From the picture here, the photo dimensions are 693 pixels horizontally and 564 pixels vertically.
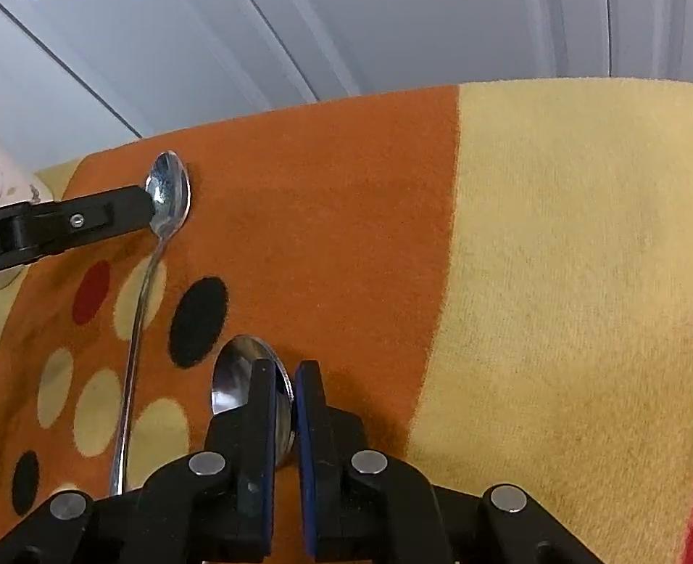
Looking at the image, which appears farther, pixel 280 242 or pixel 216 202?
pixel 216 202

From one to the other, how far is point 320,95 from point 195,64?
0.697 feet

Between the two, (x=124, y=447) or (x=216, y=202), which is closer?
(x=124, y=447)

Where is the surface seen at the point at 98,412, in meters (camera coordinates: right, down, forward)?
(-0.101, 0.056, 0.161)

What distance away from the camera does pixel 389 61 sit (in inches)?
21.97

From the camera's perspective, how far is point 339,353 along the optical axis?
0.442 feet

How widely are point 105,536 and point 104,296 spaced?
0.158 m

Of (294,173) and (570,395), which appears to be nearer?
(570,395)

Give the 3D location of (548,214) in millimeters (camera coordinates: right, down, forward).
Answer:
(63, -20, 127)

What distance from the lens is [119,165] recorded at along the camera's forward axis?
0.800ft

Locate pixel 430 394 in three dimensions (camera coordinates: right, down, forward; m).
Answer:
(0.024, 0.030, 0.118)

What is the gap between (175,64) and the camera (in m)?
0.637

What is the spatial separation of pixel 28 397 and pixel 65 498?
17.4 centimetres

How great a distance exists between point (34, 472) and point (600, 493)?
22.4 cm

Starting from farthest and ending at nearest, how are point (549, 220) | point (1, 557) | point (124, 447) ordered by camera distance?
point (124, 447) > point (549, 220) > point (1, 557)

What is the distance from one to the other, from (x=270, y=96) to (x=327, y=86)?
107 millimetres

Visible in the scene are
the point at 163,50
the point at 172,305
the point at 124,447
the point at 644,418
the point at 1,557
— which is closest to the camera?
the point at 1,557

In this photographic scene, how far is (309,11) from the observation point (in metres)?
0.501

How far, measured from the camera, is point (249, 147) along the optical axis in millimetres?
195

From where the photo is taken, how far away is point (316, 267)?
15.2 centimetres

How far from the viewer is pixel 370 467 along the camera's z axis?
0.081m

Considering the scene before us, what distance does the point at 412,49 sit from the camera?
1.737 feet

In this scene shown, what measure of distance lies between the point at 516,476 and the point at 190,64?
0.727 m
